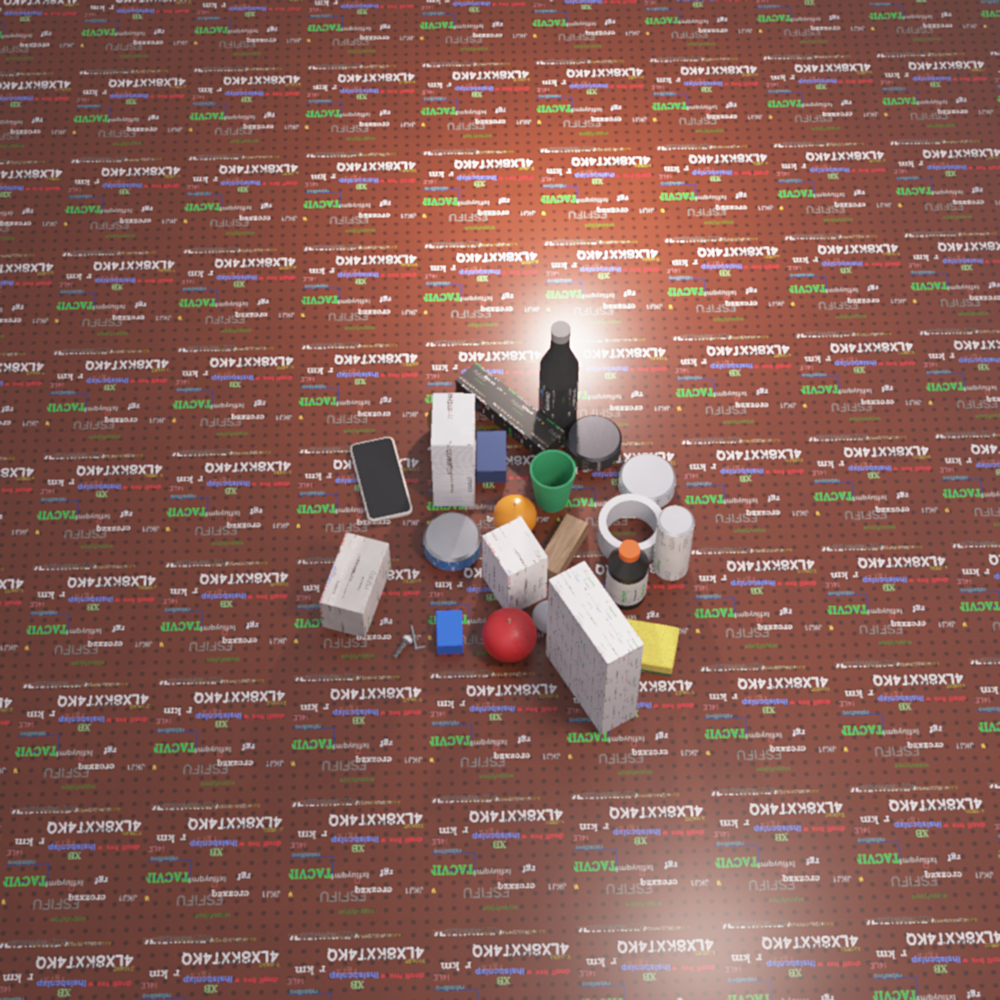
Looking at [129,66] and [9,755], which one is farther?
[129,66]

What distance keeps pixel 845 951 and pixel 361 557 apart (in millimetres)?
878

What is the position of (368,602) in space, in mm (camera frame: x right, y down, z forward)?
(-189, 147, 3239)

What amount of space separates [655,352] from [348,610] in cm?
68.5

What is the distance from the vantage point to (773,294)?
360.5 centimetres

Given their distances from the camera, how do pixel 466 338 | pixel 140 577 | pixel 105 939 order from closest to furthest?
1. pixel 105 939
2. pixel 140 577
3. pixel 466 338

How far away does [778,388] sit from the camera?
351.0 cm

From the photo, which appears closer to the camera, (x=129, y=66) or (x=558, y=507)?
(x=558, y=507)

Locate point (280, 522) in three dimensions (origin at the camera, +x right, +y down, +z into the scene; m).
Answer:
(-0.329, 0.034, 3.383)

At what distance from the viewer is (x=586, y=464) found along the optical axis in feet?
11.193

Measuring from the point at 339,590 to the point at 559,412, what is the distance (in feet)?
1.484

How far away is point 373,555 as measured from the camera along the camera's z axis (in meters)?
3.267

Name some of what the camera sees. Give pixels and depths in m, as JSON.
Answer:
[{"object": "can", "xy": [594, 443], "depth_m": 3.415}, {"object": "cup", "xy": [552, 479], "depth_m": 3.400}]

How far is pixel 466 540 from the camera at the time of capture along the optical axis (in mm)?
3326

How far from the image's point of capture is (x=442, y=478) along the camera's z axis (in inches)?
131.12

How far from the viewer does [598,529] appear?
3338 mm

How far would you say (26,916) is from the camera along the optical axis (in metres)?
3.058

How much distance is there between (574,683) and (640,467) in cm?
37.8
